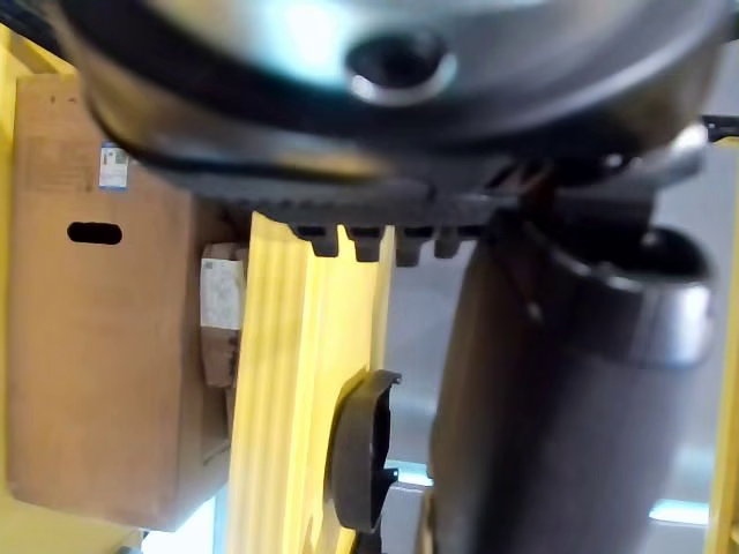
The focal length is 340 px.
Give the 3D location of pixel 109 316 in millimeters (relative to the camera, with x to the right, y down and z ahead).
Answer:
(-392, 27, 488)

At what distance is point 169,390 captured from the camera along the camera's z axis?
1.578ft

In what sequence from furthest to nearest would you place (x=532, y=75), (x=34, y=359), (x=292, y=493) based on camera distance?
1. (x=34, y=359)
2. (x=292, y=493)
3. (x=532, y=75)

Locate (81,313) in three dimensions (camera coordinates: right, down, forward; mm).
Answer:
(-440, 22, 496)

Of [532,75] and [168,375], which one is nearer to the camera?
[532,75]

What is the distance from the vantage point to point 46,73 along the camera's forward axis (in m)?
0.451

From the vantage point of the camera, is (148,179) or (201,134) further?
(148,179)

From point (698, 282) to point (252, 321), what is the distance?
245mm

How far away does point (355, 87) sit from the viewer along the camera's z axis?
1.66 inches

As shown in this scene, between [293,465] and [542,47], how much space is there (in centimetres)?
27.7

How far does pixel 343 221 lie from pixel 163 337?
497mm

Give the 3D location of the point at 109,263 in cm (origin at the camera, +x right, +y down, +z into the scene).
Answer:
(-38.1, -4.7, 47.4)

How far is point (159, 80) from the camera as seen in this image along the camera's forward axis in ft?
0.137

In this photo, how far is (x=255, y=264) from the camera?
0.242 m

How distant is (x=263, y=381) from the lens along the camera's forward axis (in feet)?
0.819

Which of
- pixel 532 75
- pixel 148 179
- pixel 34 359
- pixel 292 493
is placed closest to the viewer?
pixel 532 75

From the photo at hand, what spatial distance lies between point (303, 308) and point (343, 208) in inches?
7.14

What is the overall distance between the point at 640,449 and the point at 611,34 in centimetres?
5.2

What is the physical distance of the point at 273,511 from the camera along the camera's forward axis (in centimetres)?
25.8

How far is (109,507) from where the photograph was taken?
1.730 ft

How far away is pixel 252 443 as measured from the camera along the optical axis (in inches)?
10.02

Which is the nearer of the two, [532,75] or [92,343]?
[532,75]

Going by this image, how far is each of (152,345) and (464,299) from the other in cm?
54.0
